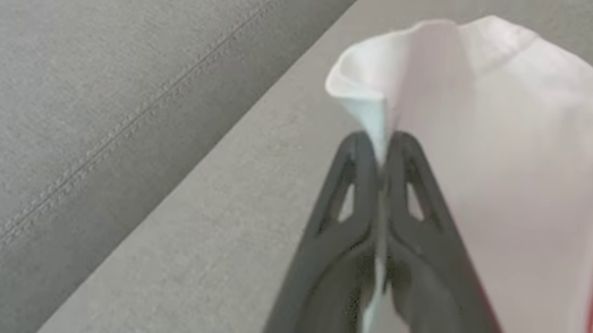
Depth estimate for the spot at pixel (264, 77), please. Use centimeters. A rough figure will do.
About 47 cm.
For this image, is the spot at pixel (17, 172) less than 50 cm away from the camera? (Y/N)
Y
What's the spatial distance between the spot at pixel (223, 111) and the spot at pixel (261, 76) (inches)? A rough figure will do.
2 in
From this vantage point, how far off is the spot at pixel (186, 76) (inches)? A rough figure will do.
About 17 in from the camera.
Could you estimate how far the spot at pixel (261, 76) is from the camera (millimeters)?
Roughly 466 mm from the viewpoint.
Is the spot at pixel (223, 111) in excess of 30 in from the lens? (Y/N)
N
